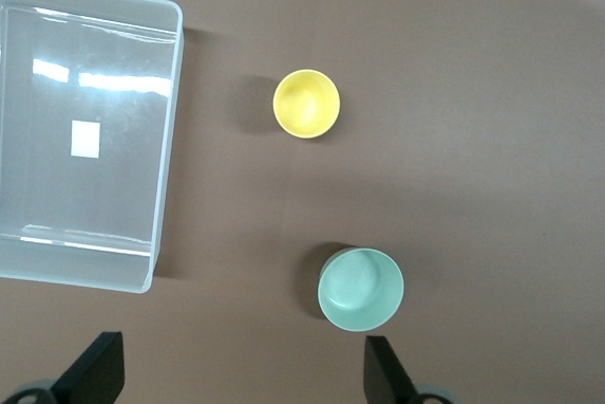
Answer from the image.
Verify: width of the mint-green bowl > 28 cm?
No
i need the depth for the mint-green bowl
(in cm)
60 cm
